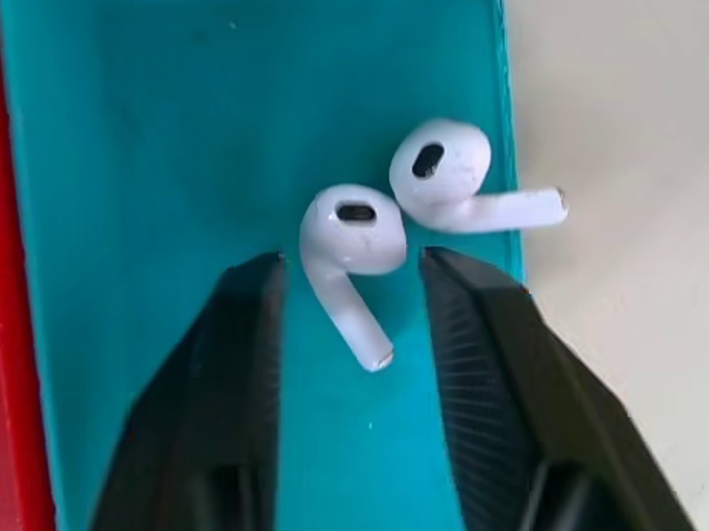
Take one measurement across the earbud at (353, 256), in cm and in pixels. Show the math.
Physical size: about 3.1 cm
Endpoints: (353, 185), (353, 354)
Apparent size = 354 - 185 = 169 px
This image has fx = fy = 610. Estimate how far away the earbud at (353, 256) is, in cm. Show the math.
Distance = focal length * physical size / apparent size = 610 * 3.1 / 169 = 11.2 cm
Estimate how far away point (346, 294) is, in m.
0.111
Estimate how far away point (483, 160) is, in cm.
11.0
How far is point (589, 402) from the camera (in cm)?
6.4
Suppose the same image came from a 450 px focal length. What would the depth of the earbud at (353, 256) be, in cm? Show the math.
Distance = focal length * physical size / apparent size = 450 * 3.1 / 169 = 8.3 cm
